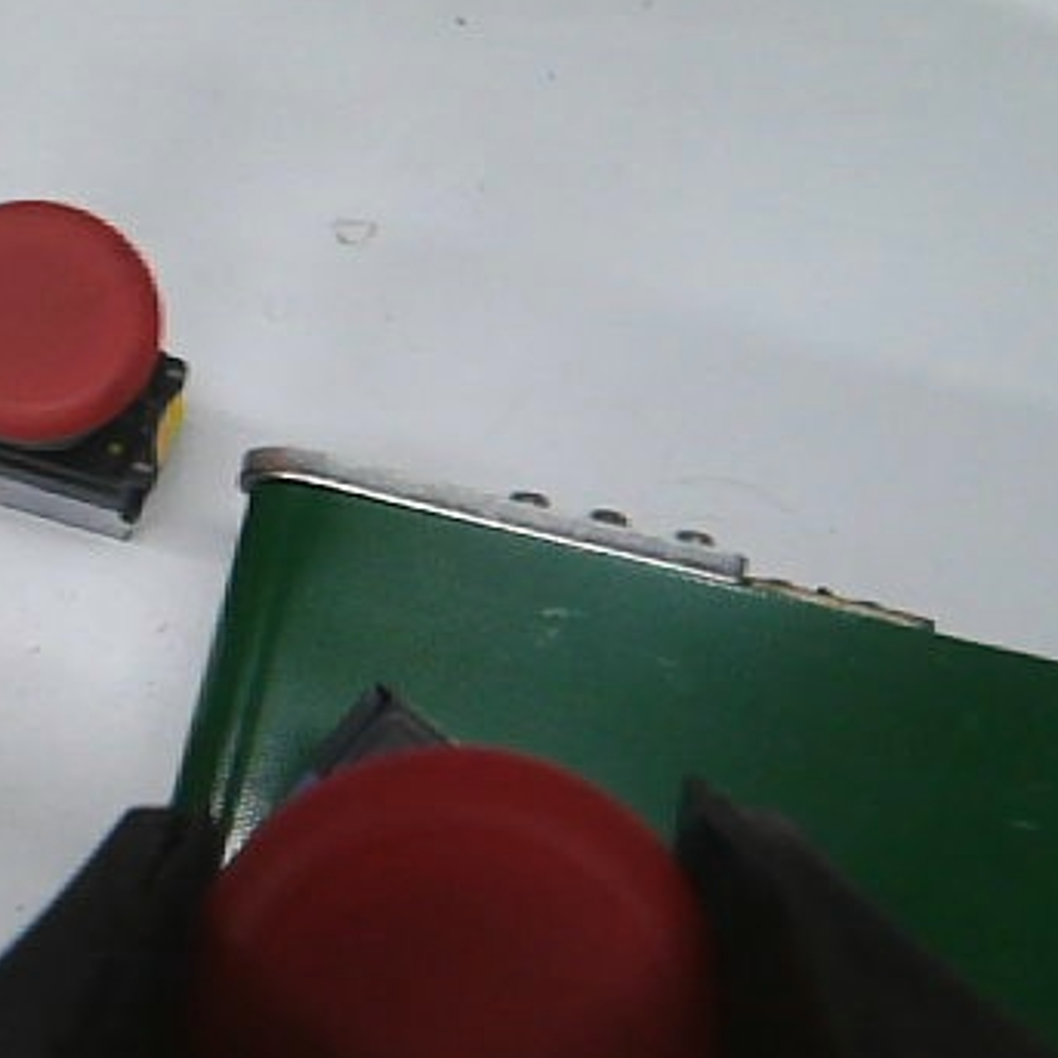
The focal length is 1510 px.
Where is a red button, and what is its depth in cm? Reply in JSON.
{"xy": [35, 306], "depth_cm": 22.9}
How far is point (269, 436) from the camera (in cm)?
30.8
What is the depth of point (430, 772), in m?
0.109
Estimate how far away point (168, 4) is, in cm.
32.6
